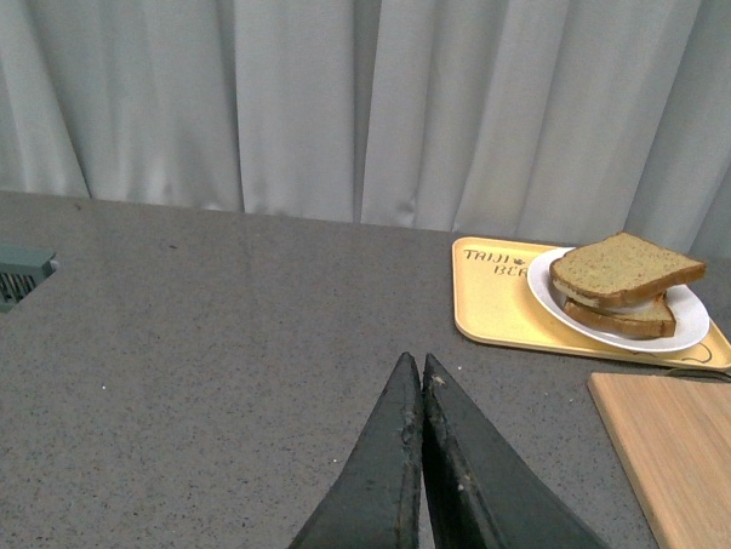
i need the depth for the grey vent near x=6, y=278
626mm, roughly.
how far apart the grey vent near x=6, y=278 and the surface at x=262, y=136
Close to 385mm.
In this picture, how far from the camera is the surface at x=256, y=50?
626mm or so.
Out of the surface at x=262, y=136 and the surface at x=64, y=415, which one is the farther away?
I think the surface at x=262, y=136.
farther from camera: the surface at x=186, y=370 than the surface at x=109, y=461?
yes
